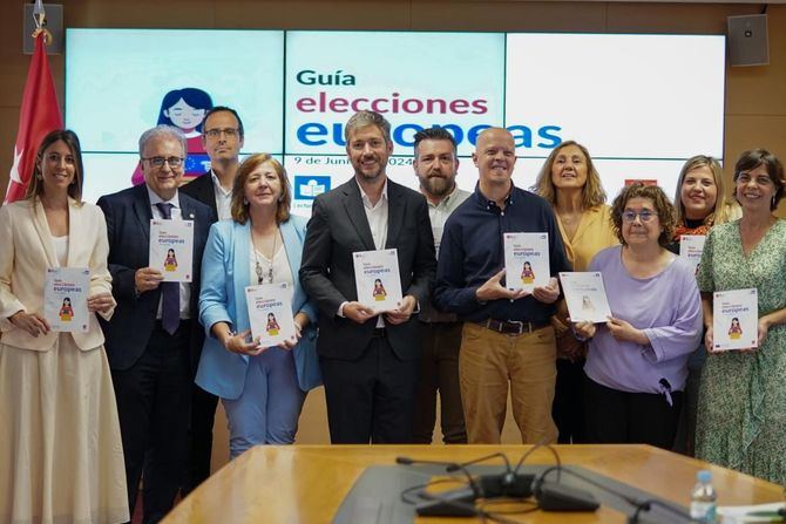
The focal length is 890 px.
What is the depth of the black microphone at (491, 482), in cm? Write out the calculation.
Opposite edges: (464, 475), (537, 475)
Actual span parallel to the image plane ≈ 16.3 cm
Apparent span = 537 - 464 = 73 px
Depth = focal length * actual span / apparent span = 890 * 16.3 / 73 = 198.7 cm
